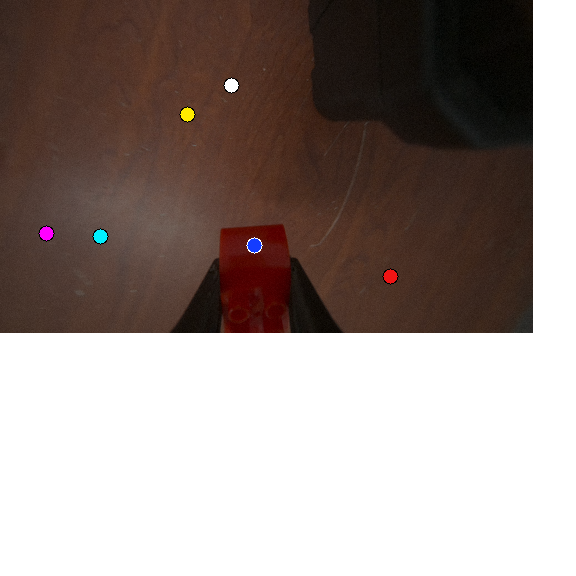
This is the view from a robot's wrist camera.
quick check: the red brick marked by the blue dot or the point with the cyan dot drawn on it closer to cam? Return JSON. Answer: {"value": "red brick marked by the blue dot"}
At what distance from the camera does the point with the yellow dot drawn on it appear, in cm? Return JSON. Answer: {"value_cm": 15.4}
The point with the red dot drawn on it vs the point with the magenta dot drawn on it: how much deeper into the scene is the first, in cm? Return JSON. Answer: {"value_cm": 3.2}
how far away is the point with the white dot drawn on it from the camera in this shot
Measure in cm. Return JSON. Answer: {"value_cm": 15.3}
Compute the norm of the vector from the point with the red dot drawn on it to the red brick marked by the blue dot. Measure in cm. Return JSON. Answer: {"value_cm": 18.9}
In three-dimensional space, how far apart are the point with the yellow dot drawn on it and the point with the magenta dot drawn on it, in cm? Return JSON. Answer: {"value_cm": 15.5}
